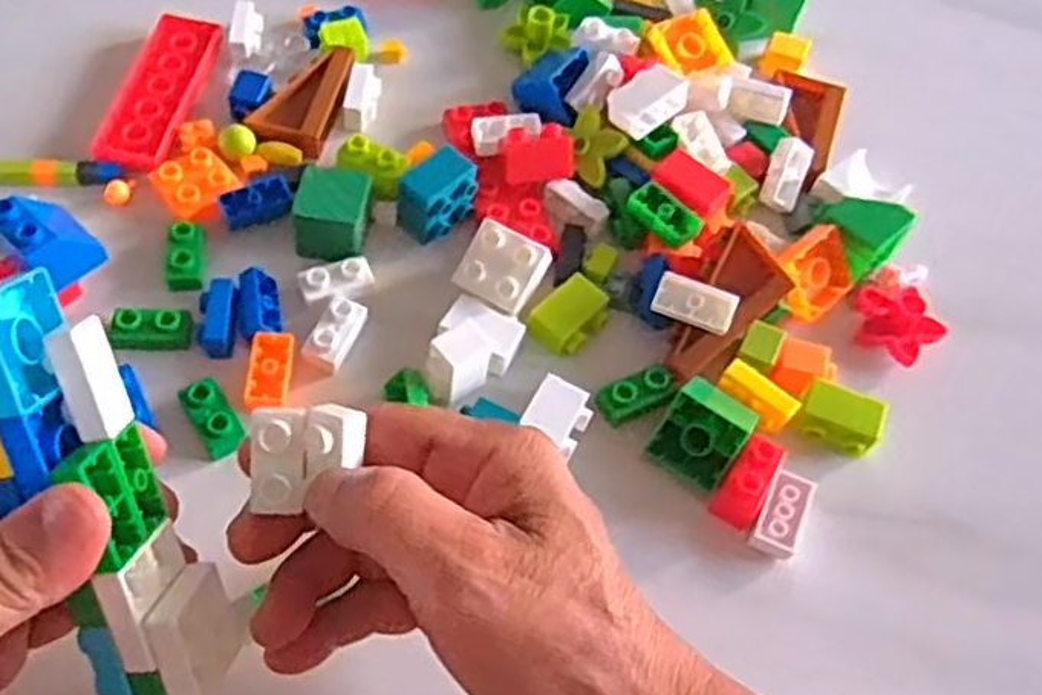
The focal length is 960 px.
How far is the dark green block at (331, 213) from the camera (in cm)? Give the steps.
Opposite edges: (333, 166), (333, 261)
Real size ≈ 4.2 cm
Apparent size = 261 − 166 = 95 px
Depth = focal length × real size ÷ apparent size = 960 × 4.2 ÷ 95 = 42.4 cm
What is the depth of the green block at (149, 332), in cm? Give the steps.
Opposite edges: (106, 328), (193, 330)
Real size ≈ 3.6 cm
Apparent size = √((193 − 106)² + (330 − 328)²) = 87 px
Depth = focal length × real size ÷ apparent size = 960 × 3.6 ÷ 87 = 39.7 cm
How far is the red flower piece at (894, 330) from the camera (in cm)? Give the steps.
Opposite edges: (855, 328), (947, 328)
Real size ≈ 4.0 cm
Apparent size = 947 − 855 = 92 px
Depth = focal length × real size ÷ apparent size = 960 × 4.0 ÷ 92 = 41.7 cm
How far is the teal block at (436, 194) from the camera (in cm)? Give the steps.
Opposite edges: (442, 146), (441, 239)
Real size ≈ 4.2 cm
Apparent size = √((442 − 441)² + (239 − 146)²) = 93 px
Depth = focal length × real size ÷ apparent size = 960 × 4.2 ÷ 93 = 43.4 cm
